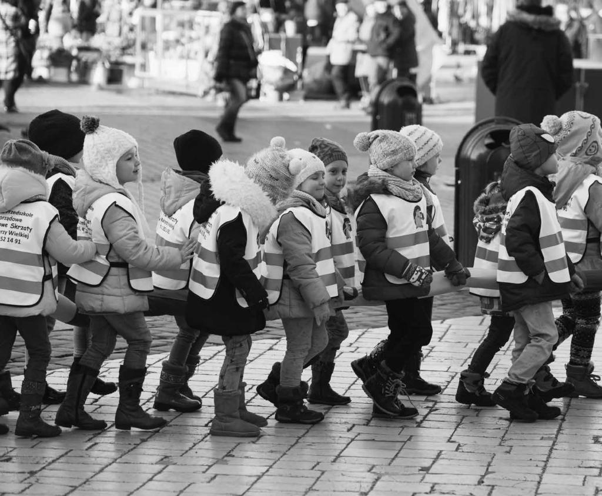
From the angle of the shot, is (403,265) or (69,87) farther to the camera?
(69,87)

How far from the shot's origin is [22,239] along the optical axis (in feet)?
36.1

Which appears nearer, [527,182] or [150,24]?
[527,182]

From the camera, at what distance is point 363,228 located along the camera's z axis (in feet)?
39.2

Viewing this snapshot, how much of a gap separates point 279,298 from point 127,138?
1048 millimetres

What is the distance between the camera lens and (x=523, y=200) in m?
11.8

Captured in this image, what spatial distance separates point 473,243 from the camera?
1884cm

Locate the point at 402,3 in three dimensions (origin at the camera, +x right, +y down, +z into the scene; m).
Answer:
(1.65, -3.96, 39.62)

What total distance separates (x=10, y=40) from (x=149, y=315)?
895 inches

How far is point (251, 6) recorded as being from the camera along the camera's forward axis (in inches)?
1969

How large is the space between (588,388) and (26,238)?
345 centimetres

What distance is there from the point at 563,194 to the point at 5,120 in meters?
21.5

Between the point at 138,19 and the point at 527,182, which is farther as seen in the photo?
the point at 138,19

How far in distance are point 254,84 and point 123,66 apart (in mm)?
4219

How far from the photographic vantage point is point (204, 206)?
11.4 meters

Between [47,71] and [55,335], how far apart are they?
33359mm

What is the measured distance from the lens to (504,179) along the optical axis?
40.1 feet

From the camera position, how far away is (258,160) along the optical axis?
1169 cm

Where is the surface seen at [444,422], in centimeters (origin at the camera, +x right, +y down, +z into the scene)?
(70, 85, 1195)

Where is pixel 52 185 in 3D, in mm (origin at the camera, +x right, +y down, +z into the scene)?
(-1232, -309, 12117)

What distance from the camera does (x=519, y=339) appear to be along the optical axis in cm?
1227
